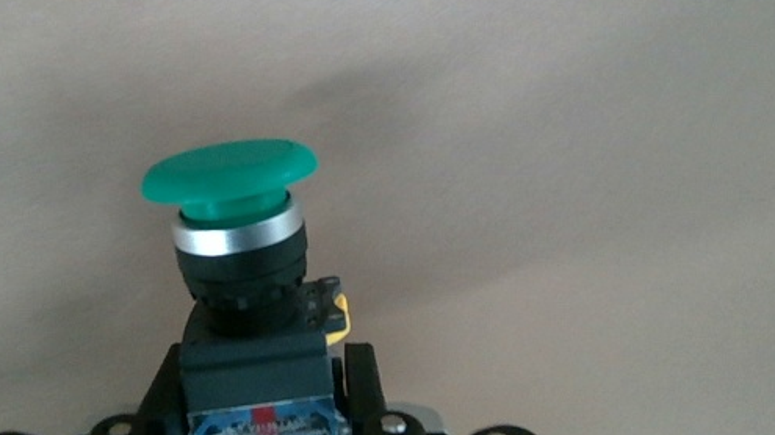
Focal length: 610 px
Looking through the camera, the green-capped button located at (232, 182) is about 126 mm away.
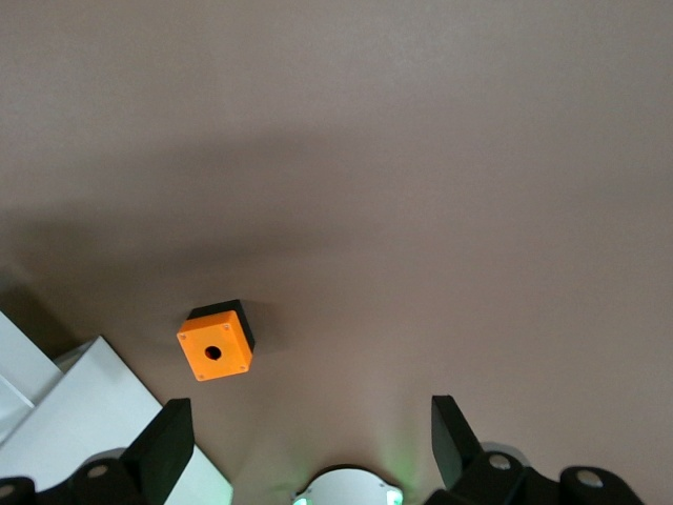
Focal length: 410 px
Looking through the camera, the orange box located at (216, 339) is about 515 mm away.
